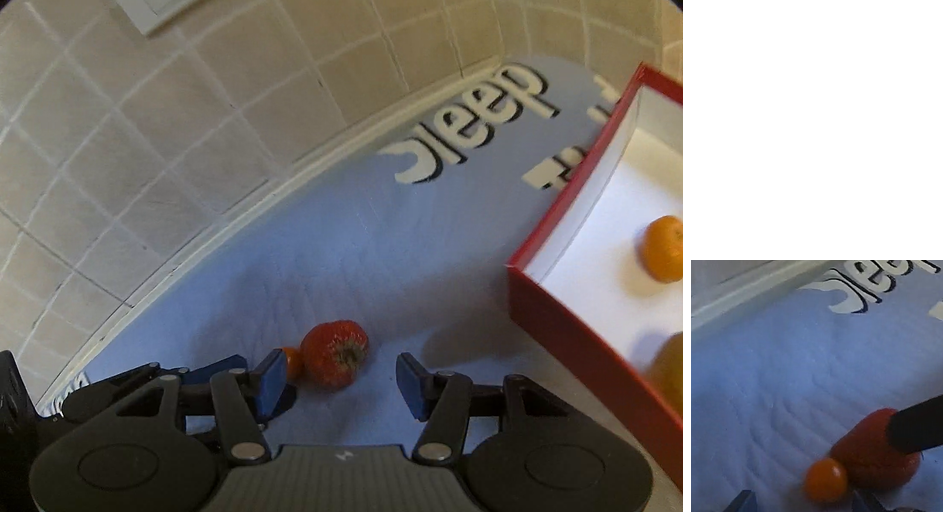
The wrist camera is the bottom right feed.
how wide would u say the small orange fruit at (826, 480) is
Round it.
2cm
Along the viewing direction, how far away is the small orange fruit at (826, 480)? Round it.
16cm
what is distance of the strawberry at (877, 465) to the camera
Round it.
16cm
